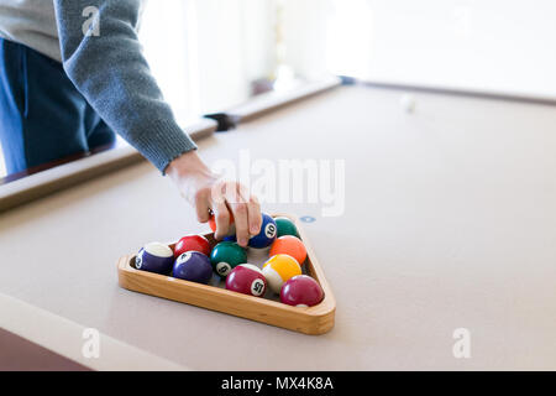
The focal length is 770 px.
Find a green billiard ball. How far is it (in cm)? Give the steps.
Pixel: (226, 258)
Endpoints: (213, 266), (242, 248)
Size in pixels = sqrt((242 - 213)**2 + (266 - 248)**2) = 34 px
Real size ~ 5.3 cm
Distance = focal length * real size / size in pixels = 770 * 5.3 / 34 = 120.0 cm
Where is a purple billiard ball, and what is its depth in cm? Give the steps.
Pixel: (193, 267)
Endpoints: (174, 264), (211, 270)
Size in pixels = sqrt((211 - 174)**2 + (270 - 264)**2) = 37 px
Real size ~ 5.5 cm
Distance = focal length * real size / size in pixels = 770 * 5.5 / 37 = 114.5 cm
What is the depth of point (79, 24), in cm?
129.6
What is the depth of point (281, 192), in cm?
152.5
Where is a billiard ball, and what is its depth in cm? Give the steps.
Pixel: (302, 291)
Endpoints: (281, 291), (323, 292)
Size in pixels = sqrt((323 - 281)**2 + (292 - 291)**2) = 42 px
Real size ~ 5.9 cm
Distance = focal length * real size / size in pixels = 770 * 5.9 / 42 = 108.2 cm
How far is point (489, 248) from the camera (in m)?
1.302
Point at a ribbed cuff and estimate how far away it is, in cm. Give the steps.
Pixel: (163, 142)
Endpoints: (131, 142), (194, 142)
Size in pixels = 194 - 131 = 63 px
Real size ~ 10.2 cm
Distance = focal length * real size / size in pixels = 770 * 10.2 / 63 = 124.7 cm
